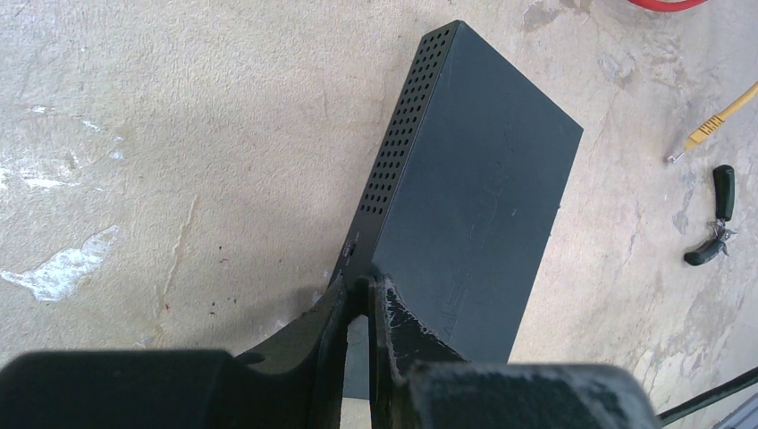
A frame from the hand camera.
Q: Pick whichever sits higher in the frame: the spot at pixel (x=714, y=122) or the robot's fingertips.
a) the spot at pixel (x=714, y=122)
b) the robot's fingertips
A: a)
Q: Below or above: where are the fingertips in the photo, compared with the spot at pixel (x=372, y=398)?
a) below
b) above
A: b)
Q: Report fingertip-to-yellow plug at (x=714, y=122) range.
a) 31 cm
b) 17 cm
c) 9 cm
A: a)
